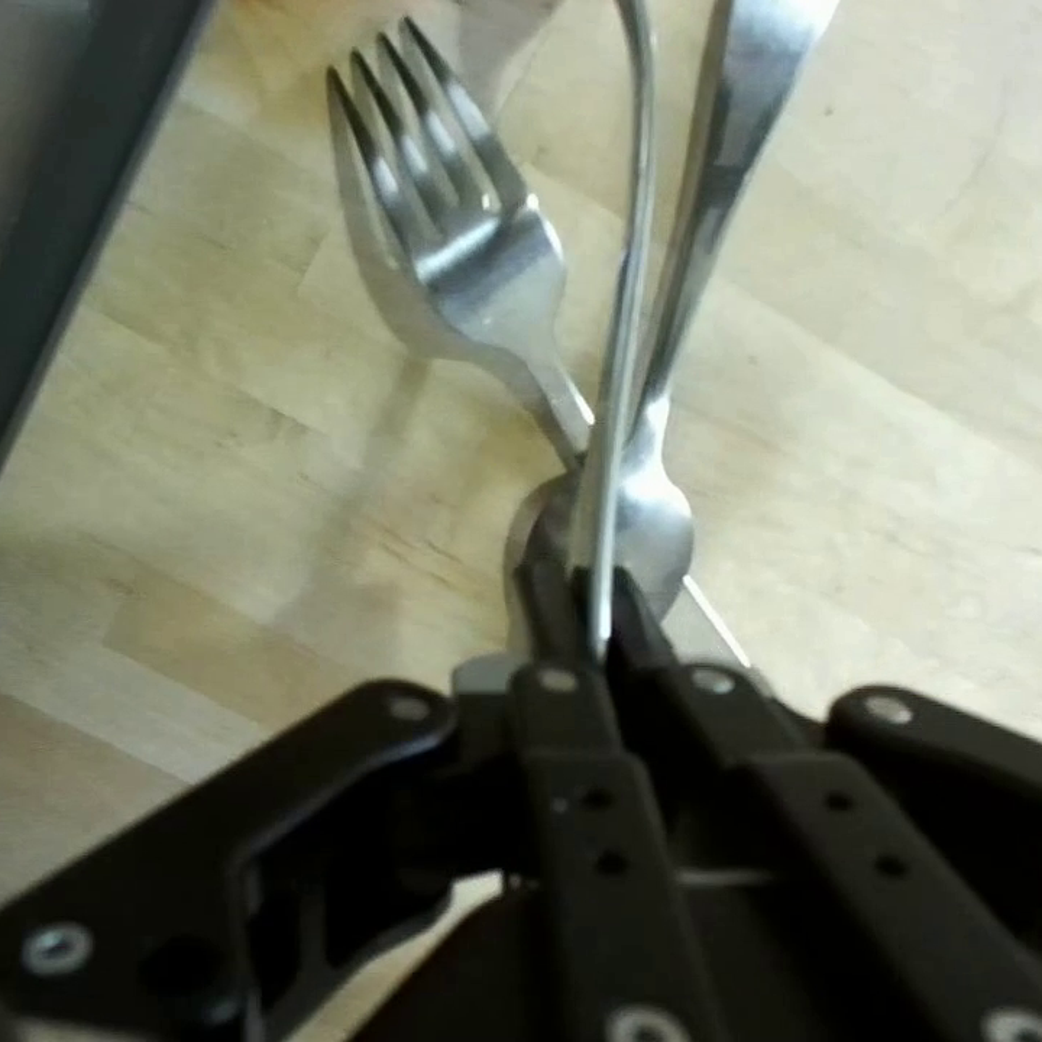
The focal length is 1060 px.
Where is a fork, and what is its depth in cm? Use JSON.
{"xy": [478, 251], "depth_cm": 20.6}
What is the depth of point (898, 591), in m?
0.238
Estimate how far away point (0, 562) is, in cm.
24.3
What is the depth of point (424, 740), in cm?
11.5
